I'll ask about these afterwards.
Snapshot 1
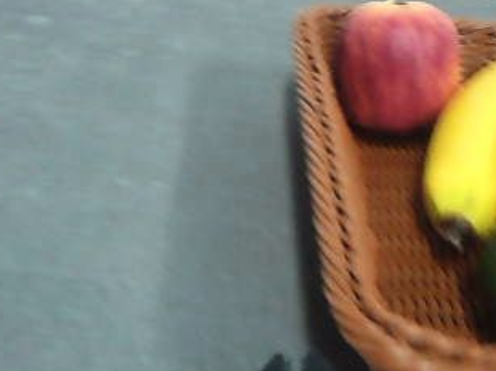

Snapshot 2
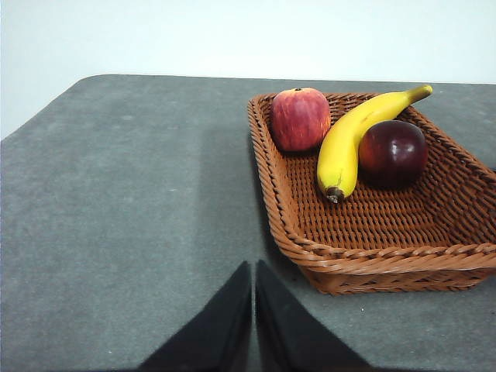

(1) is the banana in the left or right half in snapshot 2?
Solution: right
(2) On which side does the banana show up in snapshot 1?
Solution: right
